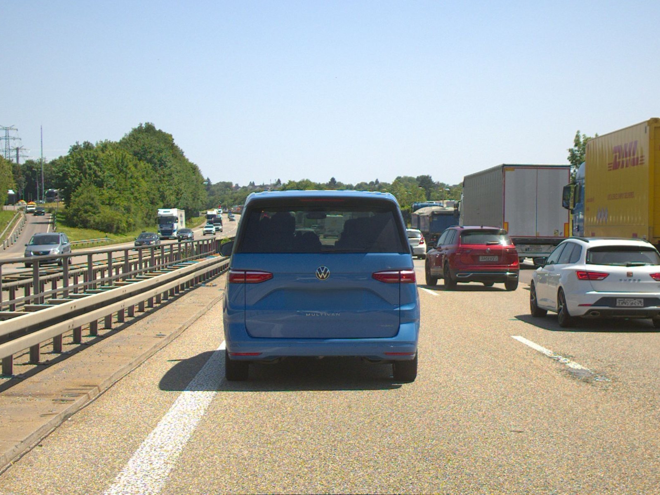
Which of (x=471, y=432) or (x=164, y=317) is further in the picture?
(x=164, y=317)

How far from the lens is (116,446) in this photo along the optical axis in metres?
9.75

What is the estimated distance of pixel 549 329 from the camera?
21154mm

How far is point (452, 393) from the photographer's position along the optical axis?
42.2 ft

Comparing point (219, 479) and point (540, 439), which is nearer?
point (219, 479)

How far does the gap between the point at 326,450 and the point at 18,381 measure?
14.6 feet

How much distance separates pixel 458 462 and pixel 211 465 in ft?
5.18

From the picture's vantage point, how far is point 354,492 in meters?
8.11

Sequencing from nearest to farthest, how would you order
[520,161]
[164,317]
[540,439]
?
[540,439]
[164,317]
[520,161]

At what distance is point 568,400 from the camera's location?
12.3 metres

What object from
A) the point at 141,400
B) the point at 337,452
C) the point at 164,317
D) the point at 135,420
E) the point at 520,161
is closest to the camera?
the point at 337,452

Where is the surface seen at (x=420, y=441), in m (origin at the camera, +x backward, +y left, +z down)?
(-10.02, -0.64, 1.37)

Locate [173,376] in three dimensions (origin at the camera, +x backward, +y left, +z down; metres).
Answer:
(-14.27, 1.58, 1.29)

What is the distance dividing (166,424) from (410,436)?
194 cm

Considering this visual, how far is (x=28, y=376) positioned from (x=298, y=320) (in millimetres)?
2599

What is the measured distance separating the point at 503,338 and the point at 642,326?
374 centimetres

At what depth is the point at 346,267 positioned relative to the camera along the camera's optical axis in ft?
41.9

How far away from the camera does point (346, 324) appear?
42.0 feet

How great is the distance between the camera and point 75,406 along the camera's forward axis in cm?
1125

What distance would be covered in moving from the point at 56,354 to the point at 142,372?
4.60ft

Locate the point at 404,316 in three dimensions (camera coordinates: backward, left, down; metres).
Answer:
(-12.84, -0.68, 0.62)

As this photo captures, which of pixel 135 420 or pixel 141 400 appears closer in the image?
pixel 135 420

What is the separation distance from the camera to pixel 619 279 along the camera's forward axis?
21023 mm
